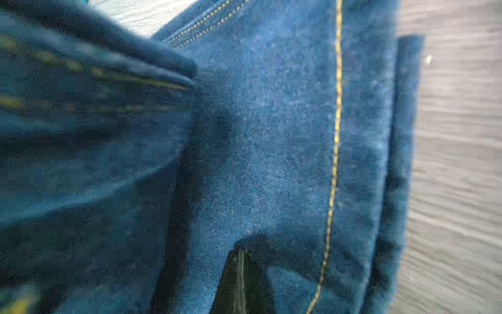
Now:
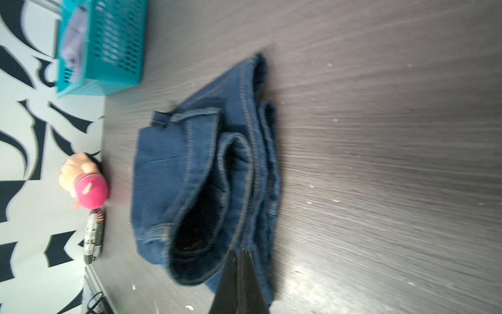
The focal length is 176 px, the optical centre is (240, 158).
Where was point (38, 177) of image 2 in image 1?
out of view
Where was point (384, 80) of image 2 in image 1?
out of view
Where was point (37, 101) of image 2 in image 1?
out of view
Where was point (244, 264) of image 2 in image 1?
on the gripper
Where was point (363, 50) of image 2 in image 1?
out of view
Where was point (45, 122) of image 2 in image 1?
out of view
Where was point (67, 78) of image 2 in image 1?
out of view
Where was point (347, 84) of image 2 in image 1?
out of view
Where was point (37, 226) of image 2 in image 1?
out of view
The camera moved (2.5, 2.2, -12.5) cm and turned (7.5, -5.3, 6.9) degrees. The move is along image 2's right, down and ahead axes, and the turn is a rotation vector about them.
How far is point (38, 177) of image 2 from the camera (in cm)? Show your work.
Match in image 1: out of view, so can't triangulate
Depth by eye ~ 52.7 cm
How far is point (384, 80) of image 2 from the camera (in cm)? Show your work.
Match in image 1: out of view, so can't triangulate
Depth by eye ~ 13.1 cm
